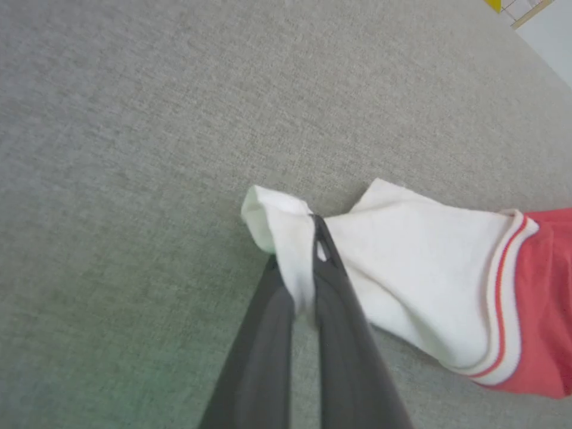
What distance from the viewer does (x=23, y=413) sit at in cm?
8.6

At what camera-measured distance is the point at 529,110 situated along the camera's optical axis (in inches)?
8.80

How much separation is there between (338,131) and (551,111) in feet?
0.770

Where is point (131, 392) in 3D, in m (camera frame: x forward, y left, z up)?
(0.097, 0.051, -0.059)

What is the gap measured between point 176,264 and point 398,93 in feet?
0.497

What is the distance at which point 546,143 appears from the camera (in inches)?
8.61

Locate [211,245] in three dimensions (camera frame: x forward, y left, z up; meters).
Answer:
(0.115, 0.029, -0.012)

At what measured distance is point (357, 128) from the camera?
0.151 m

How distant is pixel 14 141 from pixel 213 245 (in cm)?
7.6

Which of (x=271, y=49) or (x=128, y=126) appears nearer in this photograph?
(x=128, y=126)

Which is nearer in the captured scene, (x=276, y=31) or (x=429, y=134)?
(x=276, y=31)

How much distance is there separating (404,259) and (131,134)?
0.409ft

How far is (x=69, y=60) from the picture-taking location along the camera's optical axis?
10.9 cm

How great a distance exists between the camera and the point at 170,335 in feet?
0.344

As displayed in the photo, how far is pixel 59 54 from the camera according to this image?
0.355 feet

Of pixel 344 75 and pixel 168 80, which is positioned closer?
pixel 168 80

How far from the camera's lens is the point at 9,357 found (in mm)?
87
